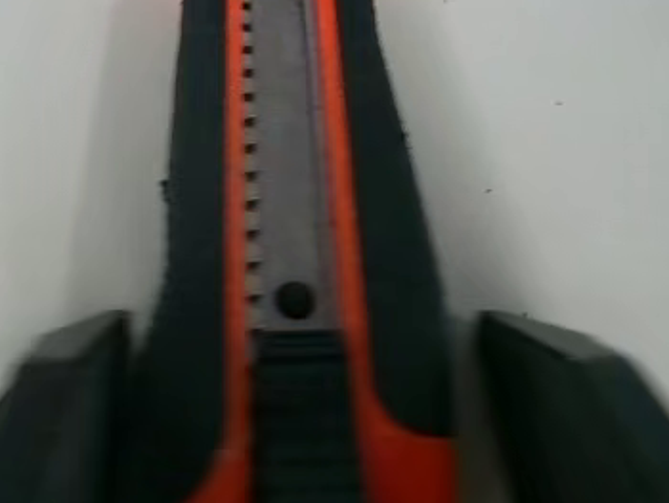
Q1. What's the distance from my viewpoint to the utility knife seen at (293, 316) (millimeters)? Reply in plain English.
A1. The utility knife seen at (293, 316) appears at a camera distance of 94 millimeters.

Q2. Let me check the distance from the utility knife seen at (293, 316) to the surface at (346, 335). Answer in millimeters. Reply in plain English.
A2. The distance from the utility knife seen at (293, 316) to the surface at (346, 335) is 9 millimeters.

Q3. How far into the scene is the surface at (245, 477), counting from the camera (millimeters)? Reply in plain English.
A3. The scene depth at the surface at (245, 477) is 78 millimeters.

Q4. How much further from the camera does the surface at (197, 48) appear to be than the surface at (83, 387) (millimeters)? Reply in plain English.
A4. Seen from the camera, the surface at (197, 48) lies further off than the surface at (83, 387) by about 30 millimeters.

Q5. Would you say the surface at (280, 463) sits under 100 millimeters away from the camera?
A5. yes

